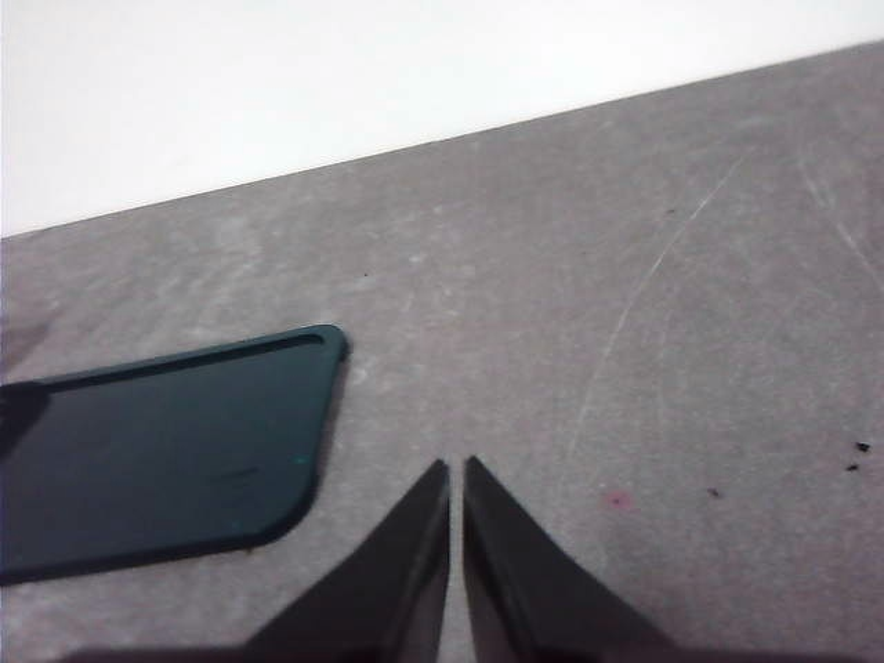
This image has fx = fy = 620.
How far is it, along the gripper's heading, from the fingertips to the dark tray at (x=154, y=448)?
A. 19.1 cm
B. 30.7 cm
A. 19.1 cm
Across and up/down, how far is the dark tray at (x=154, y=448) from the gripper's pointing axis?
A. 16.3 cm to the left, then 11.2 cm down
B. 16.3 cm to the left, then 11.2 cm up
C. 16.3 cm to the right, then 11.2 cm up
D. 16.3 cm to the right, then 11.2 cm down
A. 16.3 cm to the left, then 11.2 cm down
